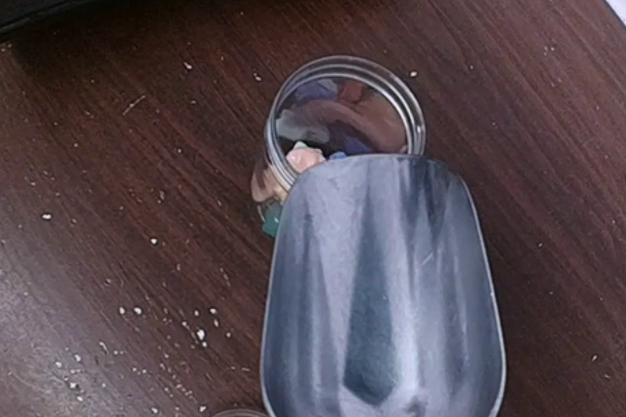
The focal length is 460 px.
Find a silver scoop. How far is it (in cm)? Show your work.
Pixel: (382, 371)
Edges: (261, 365), (505, 365)
Span in the image = 505 − 261 = 244 px
Actual span ≈ 5.7 cm
Depth = focal length × actual span / span in the image = 460 × 5.7 / 244 = 10.7 cm
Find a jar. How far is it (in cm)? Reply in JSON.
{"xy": [342, 107], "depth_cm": 18.1}
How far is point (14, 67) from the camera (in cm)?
22.8
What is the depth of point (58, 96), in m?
0.24
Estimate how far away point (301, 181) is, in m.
0.14
